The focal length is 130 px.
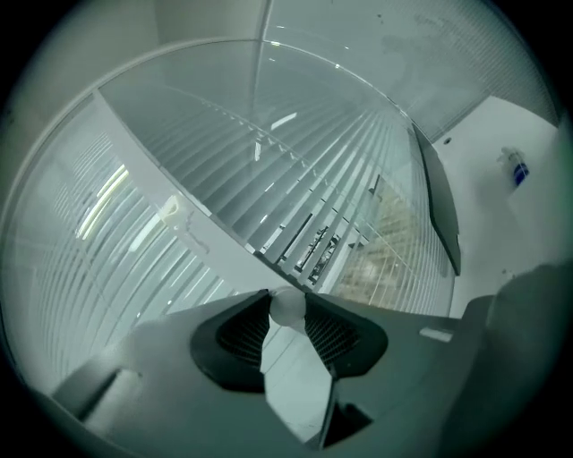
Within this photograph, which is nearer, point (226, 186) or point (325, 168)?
point (226, 186)

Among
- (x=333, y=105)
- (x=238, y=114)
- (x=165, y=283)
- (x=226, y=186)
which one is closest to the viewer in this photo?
(x=165, y=283)

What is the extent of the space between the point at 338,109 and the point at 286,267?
0.434 m

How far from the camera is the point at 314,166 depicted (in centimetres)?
20.1

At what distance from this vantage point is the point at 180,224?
0.338ft

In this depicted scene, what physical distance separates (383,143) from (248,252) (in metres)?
0.448

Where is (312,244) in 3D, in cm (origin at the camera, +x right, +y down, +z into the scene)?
(3.1, 2.2, 16.2)

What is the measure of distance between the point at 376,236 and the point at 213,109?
0.367m

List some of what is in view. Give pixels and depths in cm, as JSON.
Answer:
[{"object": "pale round knob", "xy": [287, 306], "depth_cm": 9.6}]

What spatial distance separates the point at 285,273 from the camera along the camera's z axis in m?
0.140

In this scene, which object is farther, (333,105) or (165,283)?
(333,105)

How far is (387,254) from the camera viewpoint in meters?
0.185

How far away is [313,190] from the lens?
0.610 feet

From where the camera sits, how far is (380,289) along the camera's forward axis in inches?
6.38

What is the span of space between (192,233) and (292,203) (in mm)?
117

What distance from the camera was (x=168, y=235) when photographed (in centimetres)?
11.6

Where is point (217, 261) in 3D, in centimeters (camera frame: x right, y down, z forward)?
(-5.8, 2.9, 10.3)

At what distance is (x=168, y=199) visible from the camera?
0.348 ft
